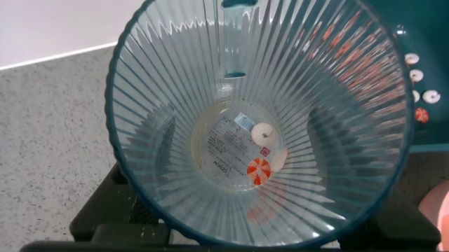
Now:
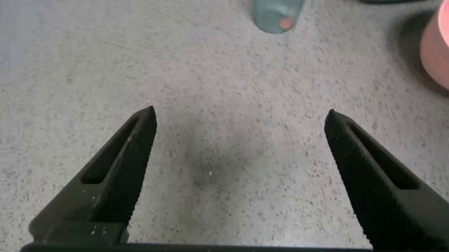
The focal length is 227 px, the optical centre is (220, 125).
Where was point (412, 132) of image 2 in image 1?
out of view
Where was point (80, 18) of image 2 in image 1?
out of view
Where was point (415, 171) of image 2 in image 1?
out of view
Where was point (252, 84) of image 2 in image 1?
out of view
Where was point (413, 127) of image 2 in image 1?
out of view
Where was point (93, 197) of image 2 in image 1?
on the gripper
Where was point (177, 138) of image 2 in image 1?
out of view
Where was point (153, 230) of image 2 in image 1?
out of view
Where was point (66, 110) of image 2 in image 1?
out of view
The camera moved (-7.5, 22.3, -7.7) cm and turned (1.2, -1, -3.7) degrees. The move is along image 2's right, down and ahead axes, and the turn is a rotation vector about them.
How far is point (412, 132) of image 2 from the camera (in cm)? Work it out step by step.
In image 1: out of view, so can't triangulate
Estimated depth ≈ 28.6 cm
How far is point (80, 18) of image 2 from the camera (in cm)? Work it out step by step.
In image 1: out of view, so can't triangulate
Estimated depth ≈ 39.8 cm
